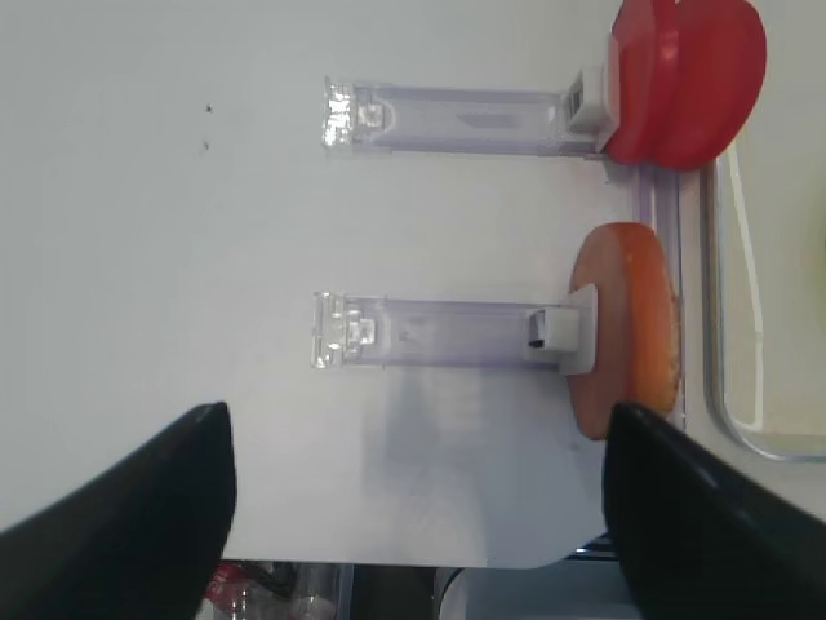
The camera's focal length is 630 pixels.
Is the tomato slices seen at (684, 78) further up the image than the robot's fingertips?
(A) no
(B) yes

B

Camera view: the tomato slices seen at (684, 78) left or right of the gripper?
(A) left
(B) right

B

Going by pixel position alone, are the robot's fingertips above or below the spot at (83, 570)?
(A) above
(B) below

A

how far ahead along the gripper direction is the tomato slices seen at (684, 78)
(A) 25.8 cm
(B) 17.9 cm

B

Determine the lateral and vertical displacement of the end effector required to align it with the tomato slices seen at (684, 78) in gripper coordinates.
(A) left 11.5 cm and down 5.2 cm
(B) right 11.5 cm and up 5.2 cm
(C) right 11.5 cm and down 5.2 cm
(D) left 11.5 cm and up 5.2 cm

B

